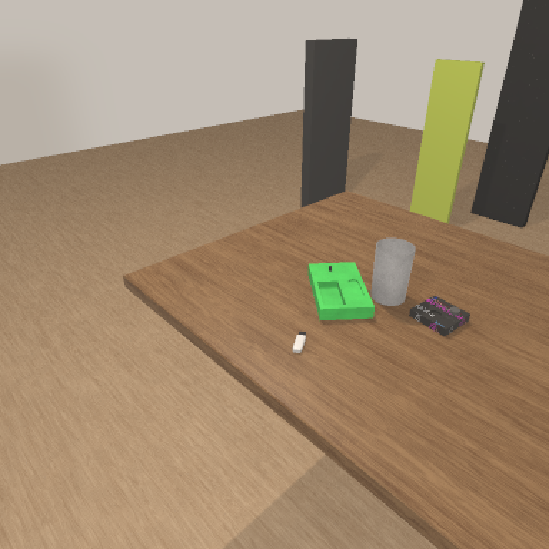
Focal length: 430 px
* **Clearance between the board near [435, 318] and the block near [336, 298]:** 6.5 centimetres
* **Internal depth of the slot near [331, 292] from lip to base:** 1.2 centimetres
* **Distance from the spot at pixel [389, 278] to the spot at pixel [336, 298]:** 10.1 centimetres
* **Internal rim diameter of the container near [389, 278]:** 6.4 centimetres
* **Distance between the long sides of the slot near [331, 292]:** 3.9 centimetres
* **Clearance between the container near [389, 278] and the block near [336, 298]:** 1.3 centimetres
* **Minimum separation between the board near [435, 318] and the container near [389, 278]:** 3.2 centimetres
